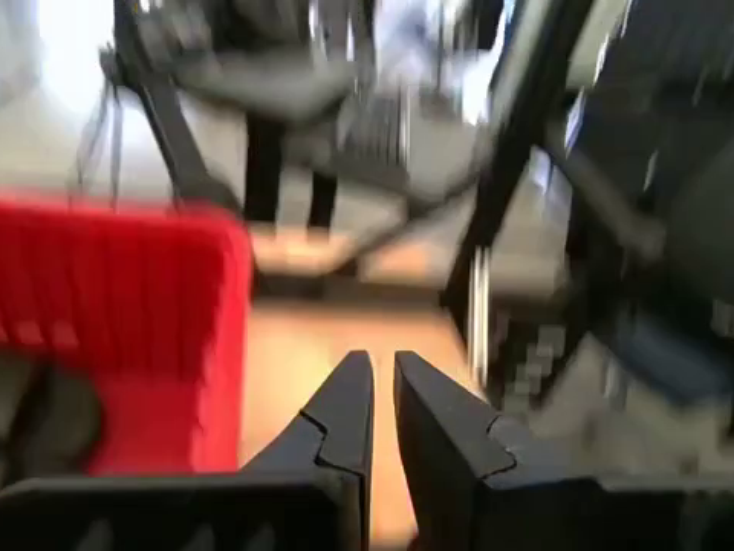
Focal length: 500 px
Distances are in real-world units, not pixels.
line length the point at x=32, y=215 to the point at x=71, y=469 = 226 millimeters
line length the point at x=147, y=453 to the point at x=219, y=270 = 198 millimeters
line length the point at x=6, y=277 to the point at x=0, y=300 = 29 millimeters
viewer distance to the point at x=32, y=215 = 410 millimeters
